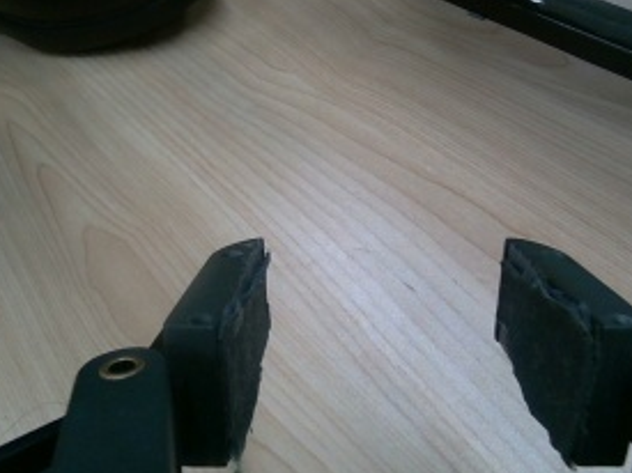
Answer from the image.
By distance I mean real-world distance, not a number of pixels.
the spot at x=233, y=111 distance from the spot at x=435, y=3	0.132 metres.
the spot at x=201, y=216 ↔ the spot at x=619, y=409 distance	0.189 metres.
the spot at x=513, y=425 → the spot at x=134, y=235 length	0.174 metres.
